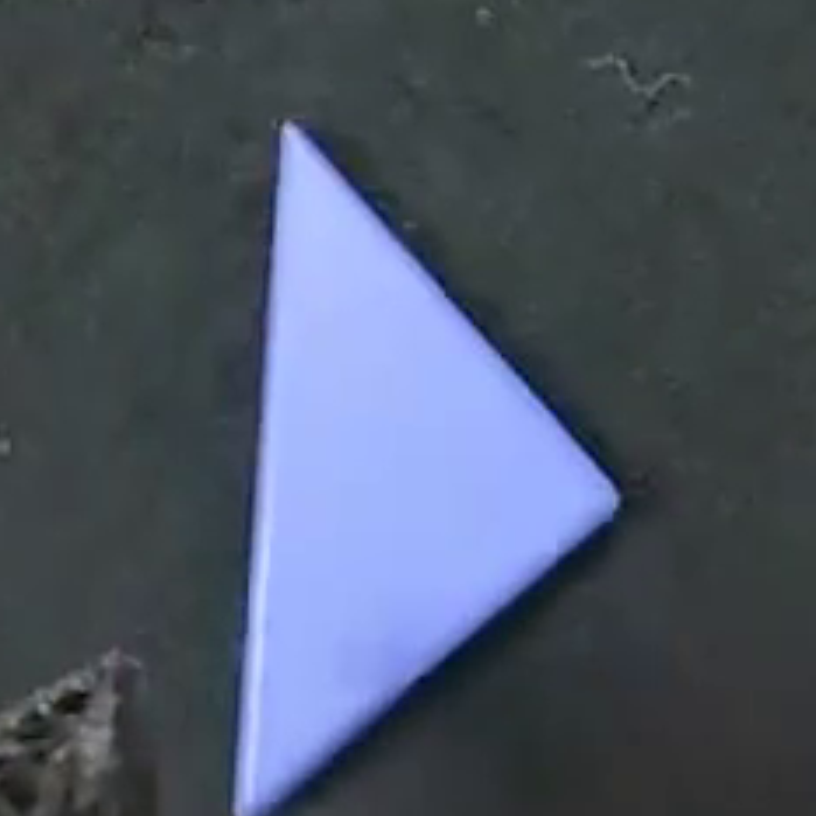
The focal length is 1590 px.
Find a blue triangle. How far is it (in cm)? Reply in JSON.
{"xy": [383, 485], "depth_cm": 16.3}
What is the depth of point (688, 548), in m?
0.161
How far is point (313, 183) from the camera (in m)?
0.163
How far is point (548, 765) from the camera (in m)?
0.162
